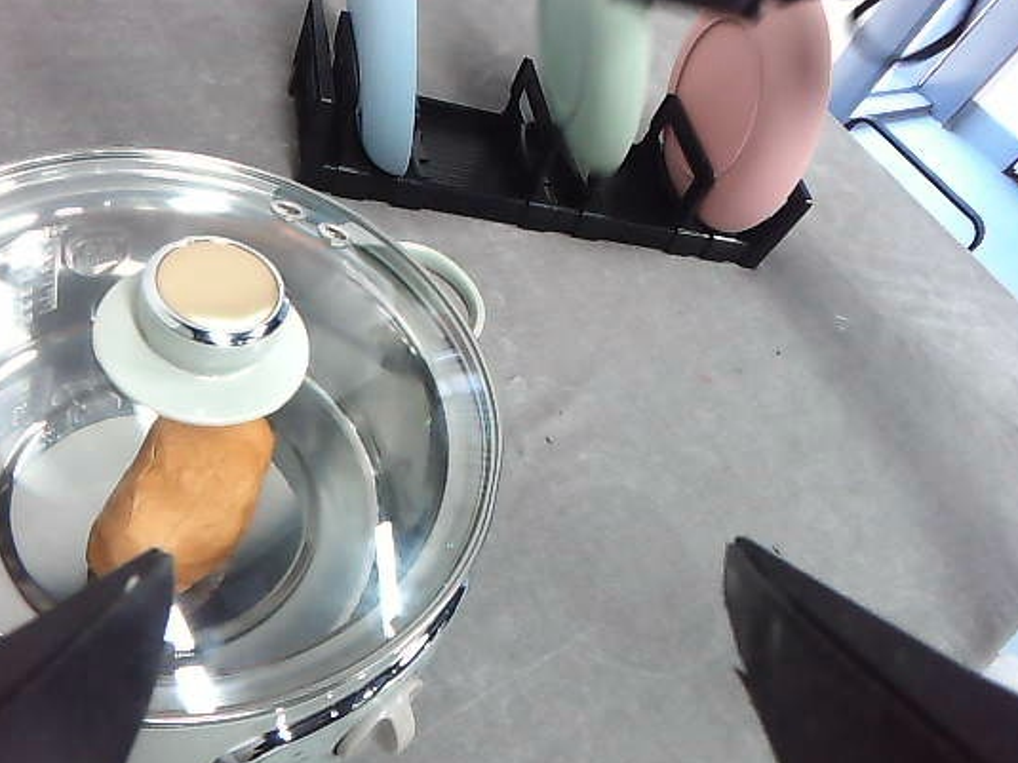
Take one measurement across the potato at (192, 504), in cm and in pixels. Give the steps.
Actual size: about 5.1 cm
Endpoints: (130, 466), (242, 534)
Size in the image = sqrt((242 - 130)^2 + (534 - 466)^2) = 131 px
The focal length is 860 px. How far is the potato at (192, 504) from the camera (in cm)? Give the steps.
Depth = focal length * actual size / size in the image = 860 * 5.1 / 131 = 33.5 cm
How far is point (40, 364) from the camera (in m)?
0.390
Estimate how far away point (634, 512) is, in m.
0.542
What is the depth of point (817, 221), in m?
0.853
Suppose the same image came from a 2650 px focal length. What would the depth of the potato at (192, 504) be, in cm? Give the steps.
Depth = focal length * actual size / size in the image = 2650 * 5.1 / 131 = 103.2 cm
